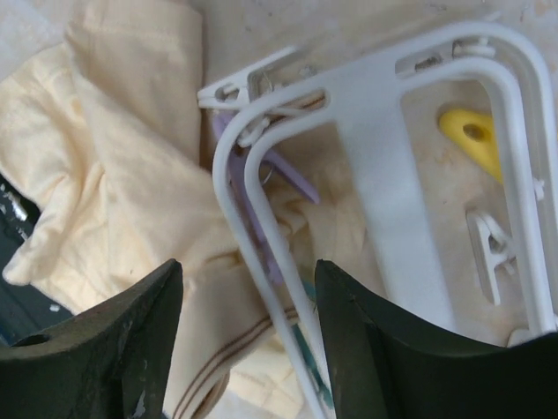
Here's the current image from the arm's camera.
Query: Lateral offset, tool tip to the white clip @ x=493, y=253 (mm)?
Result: 124 millimetres right
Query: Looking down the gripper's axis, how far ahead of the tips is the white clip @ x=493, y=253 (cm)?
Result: Roughly 3.0 centimetres
